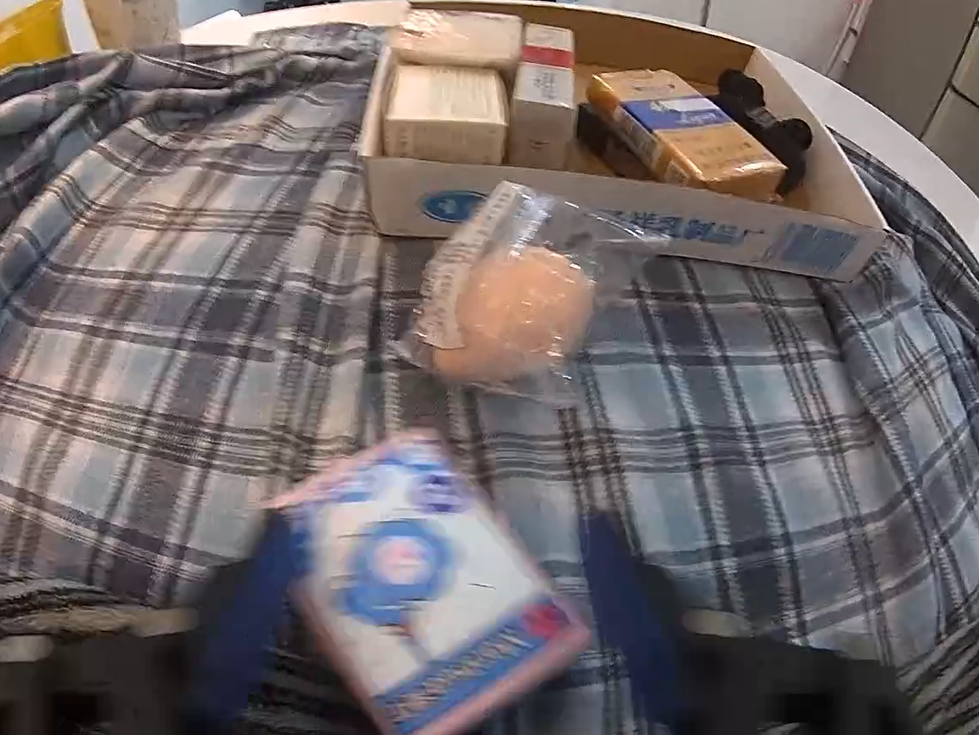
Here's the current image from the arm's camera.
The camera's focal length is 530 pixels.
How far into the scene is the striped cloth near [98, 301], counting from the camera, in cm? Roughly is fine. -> 19cm.
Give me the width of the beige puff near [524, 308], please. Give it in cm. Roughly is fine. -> 4cm.
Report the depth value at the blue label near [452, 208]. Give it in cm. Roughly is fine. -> 19cm.
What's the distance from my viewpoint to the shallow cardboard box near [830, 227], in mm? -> 176mm.
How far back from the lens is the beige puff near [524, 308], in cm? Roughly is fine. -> 14cm.
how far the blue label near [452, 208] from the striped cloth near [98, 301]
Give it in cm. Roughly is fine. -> 15cm.
